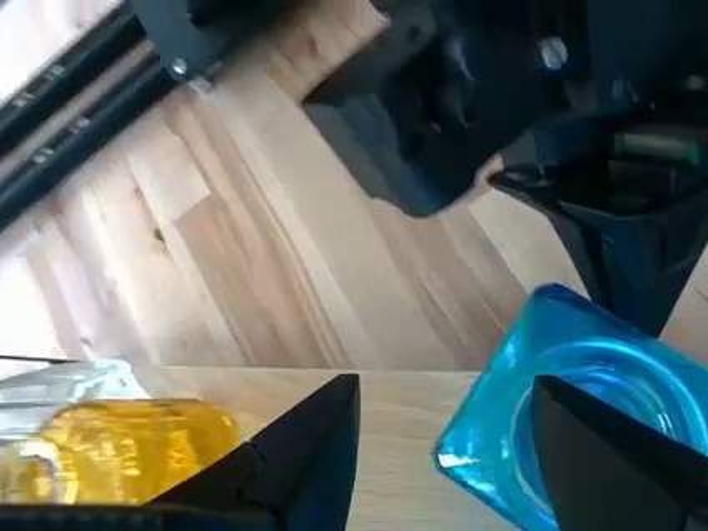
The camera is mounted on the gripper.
The camera sees the amber vase at pixel (x=119, y=451) at a depth of 21 cm.
The up/down move of the end effector in its own frame that lines it up with the amber vase at pixel (x=119, y=451) is 7 cm down.
Relative to the jaws, the side-to-side position of the amber vase at pixel (x=119, y=451) is 12 cm to the left.
